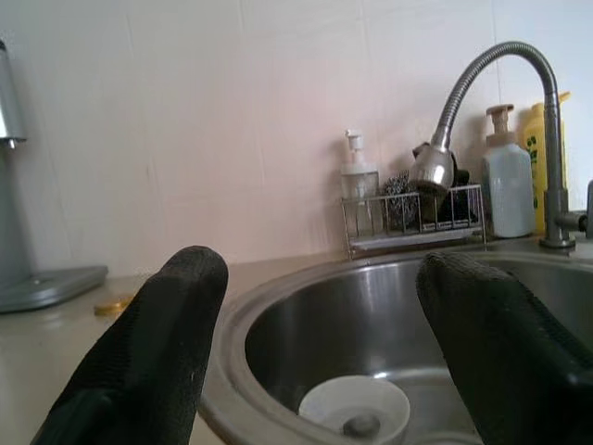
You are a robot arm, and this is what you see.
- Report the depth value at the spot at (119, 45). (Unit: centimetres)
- 61.4 centimetres
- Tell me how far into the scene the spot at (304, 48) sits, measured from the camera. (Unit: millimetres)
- 589 millimetres
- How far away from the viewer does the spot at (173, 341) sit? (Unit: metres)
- 0.066 metres
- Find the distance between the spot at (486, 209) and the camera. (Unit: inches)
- 21.7 inches
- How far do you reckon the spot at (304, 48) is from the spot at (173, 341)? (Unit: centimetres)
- 60.3 centimetres
